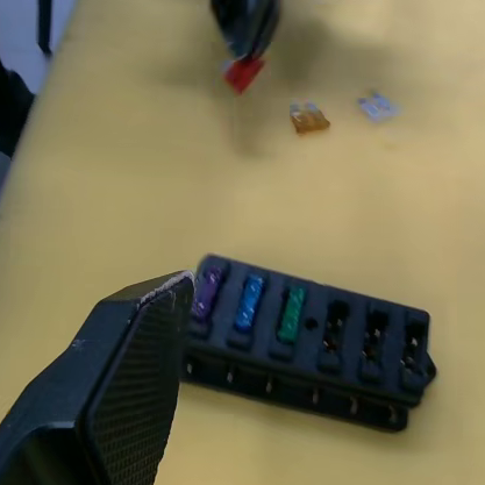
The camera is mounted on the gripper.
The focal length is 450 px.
Would you say the amber fuse near (308, 118) is wider than 30 millimetres? Return a boolean.
Answer: false
need distance the amber fuse near (308, 118) to the grey fuse near (377, 106)
(in millimeters) Roughly is fine.
Answer: Around 45 millimetres, point to point.
